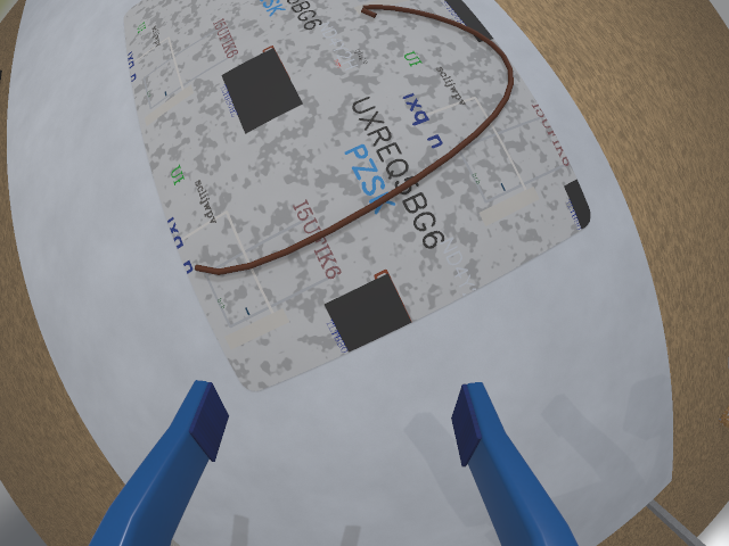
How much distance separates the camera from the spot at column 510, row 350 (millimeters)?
199mm
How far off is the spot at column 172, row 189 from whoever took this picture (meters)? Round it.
0.20m
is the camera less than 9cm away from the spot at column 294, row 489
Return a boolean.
False
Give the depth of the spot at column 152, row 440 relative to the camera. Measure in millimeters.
205mm
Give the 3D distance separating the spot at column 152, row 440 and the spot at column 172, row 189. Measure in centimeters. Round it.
21cm
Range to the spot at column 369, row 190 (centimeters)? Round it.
19cm
